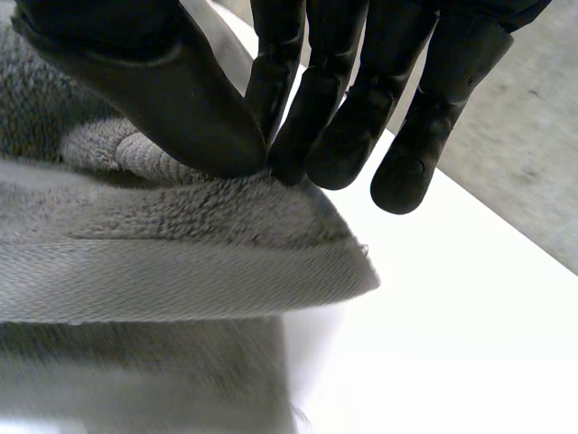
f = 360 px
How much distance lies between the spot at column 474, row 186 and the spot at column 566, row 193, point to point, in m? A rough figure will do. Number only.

0.12

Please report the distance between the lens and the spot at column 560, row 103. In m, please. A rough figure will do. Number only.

0.49

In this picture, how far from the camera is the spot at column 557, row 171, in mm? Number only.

509

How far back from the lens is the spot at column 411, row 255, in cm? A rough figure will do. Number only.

35

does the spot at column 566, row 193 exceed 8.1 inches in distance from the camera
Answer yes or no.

yes

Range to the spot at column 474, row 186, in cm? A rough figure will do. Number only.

58

